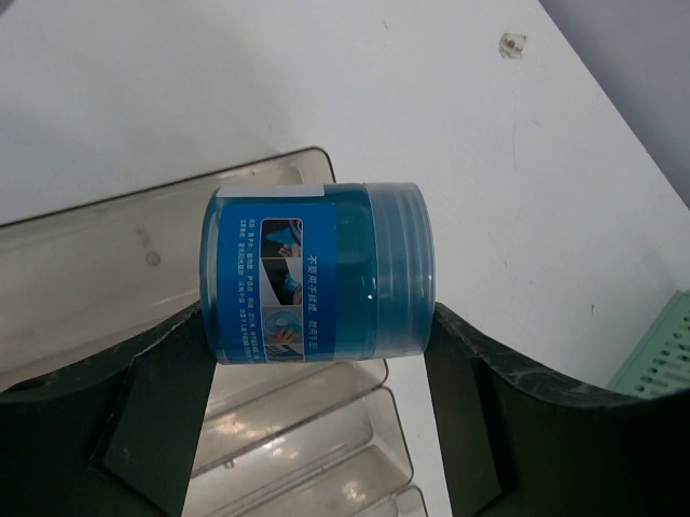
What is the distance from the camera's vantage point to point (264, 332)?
124mm

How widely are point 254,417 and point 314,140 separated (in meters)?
0.207

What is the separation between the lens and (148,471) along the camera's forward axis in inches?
3.64

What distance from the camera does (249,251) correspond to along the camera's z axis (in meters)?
0.121

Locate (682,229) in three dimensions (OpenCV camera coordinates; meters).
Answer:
(0.387, -0.037, 0.468)

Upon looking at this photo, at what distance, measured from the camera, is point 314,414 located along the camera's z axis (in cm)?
32.6

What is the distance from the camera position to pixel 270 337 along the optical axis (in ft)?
0.411

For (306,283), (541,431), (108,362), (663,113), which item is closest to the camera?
(541,431)

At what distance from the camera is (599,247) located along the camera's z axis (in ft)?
1.388

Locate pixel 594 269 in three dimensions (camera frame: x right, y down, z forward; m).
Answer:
(0.259, 0.007, 0.423)

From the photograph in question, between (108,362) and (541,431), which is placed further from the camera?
(108,362)

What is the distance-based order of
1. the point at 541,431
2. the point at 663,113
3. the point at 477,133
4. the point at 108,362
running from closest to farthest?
the point at 541,431 < the point at 108,362 < the point at 477,133 < the point at 663,113

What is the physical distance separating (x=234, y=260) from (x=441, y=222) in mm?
262

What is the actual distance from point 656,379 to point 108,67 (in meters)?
0.541

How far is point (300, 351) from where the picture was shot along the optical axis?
13.0cm

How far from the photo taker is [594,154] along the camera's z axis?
1.344ft

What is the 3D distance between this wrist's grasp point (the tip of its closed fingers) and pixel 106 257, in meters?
0.184

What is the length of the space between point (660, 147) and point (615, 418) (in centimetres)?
52.2

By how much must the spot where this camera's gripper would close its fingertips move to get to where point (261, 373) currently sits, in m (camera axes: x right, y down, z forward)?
(-0.049, 0.064, 0.157)

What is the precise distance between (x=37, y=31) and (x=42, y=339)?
0.598 feet

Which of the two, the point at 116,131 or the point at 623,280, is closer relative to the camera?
the point at 116,131

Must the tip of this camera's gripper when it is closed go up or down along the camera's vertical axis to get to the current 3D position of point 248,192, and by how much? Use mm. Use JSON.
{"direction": "up", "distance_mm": 39}

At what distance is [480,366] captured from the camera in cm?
8.9

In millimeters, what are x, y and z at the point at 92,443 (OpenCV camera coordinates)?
(-42, 31, 72)

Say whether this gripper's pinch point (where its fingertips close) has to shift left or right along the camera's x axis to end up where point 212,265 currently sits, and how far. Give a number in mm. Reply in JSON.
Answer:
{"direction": "left", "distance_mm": 30}

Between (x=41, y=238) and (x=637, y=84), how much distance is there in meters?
0.510

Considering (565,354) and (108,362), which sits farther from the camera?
(565,354)
